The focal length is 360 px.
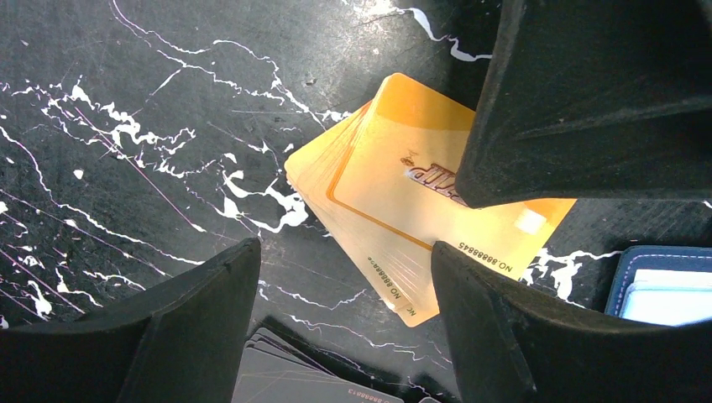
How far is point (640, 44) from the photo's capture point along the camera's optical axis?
73 mm

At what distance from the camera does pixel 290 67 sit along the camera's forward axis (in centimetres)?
14.8

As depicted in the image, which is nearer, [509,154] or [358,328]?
[509,154]

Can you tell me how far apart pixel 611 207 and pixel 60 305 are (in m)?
0.277

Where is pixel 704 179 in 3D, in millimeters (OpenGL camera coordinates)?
(76, 5, -77)

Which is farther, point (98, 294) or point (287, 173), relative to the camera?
point (98, 294)

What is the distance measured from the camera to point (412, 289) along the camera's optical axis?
0.164 meters

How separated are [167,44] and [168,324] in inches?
4.84

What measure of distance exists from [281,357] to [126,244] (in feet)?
0.313

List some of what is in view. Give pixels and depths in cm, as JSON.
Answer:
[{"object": "marbled tabletop", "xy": [127, 126], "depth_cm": 16.0}]

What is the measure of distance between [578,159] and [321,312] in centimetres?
13.1

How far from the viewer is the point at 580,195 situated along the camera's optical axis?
101 mm

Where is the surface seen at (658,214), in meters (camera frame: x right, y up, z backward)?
(0.133, -0.004, -0.154)

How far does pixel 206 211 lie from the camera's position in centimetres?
17.0

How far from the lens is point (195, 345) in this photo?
0.089 metres

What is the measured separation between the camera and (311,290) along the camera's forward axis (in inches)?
7.01

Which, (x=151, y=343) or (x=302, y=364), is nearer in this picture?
(x=151, y=343)

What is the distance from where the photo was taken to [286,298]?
181 millimetres
